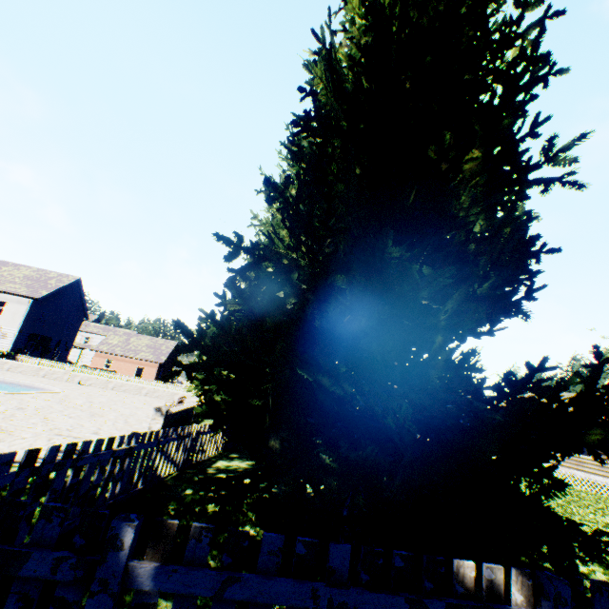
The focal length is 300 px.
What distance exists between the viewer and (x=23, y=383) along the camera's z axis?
18.5m

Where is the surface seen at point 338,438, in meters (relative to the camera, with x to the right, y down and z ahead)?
(0.38, 1.52, 3.46)

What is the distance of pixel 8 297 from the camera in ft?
104

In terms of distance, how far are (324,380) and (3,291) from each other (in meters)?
42.8

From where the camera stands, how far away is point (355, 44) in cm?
403

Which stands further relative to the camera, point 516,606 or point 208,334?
point 208,334

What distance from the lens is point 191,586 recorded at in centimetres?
164

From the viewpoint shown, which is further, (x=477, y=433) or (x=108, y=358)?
(x=108, y=358)

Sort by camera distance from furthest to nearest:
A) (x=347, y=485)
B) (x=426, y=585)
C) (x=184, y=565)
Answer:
(x=347, y=485) > (x=426, y=585) > (x=184, y=565)

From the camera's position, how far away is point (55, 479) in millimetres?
3604

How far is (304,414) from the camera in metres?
3.32

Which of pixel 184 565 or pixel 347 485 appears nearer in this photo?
pixel 184 565

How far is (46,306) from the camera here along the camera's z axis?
34.2 metres

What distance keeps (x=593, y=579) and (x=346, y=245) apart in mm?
3268

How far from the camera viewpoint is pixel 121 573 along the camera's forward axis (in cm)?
156

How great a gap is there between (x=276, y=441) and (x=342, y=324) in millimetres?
1504

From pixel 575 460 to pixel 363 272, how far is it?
2604 cm

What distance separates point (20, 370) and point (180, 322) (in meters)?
28.4

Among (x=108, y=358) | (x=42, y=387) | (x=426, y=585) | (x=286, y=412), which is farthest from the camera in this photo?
(x=108, y=358)

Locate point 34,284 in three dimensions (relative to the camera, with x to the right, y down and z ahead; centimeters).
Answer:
(-3034, -230, 3425)

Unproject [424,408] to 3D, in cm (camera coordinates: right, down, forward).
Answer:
(193, 167, 489)

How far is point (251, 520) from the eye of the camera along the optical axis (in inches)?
212

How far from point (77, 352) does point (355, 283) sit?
7169 centimetres
